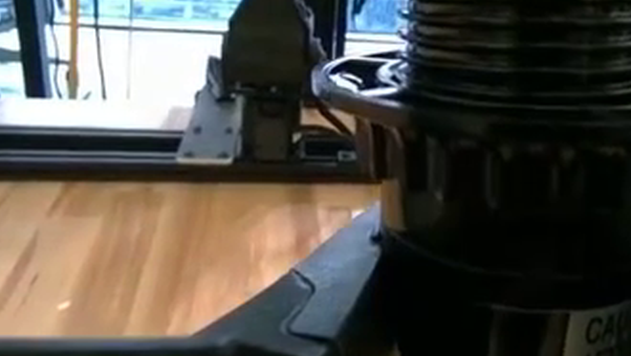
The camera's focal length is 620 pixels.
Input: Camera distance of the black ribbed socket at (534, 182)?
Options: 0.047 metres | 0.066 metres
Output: 0.066 metres
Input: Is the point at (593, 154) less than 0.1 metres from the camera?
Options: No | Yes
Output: Yes
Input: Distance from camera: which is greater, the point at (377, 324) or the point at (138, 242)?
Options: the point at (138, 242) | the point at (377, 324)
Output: the point at (138, 242)
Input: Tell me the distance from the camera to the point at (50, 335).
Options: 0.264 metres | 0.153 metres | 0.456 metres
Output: 0.456 metres
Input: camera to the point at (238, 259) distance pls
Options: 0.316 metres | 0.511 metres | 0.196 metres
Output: 0.511 metres
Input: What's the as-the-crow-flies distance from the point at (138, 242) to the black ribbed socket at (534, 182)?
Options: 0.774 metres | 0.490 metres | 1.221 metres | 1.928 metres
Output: 0.490 metres
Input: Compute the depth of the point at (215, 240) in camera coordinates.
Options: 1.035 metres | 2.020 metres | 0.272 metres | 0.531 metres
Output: 0.531 metres
